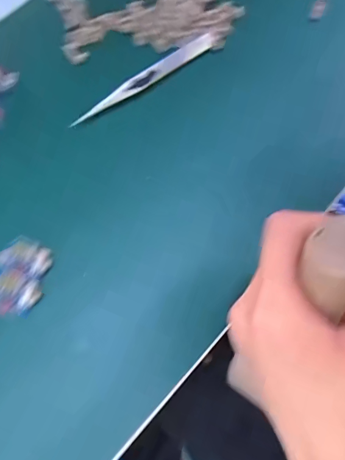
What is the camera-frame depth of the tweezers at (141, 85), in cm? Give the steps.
Edge pixels: (69, 126), (212, 37)
Actual span across the line of sight: about 12.9 cm
Span in pixels = sqrt((212 - 69)^2 + (126 - 37)^2) = 168 px
Focal length: about 360 px
Distance from the camera = focal length * actual span / span in pixels = 360 * 12.9 / 168 = 27.6 cm
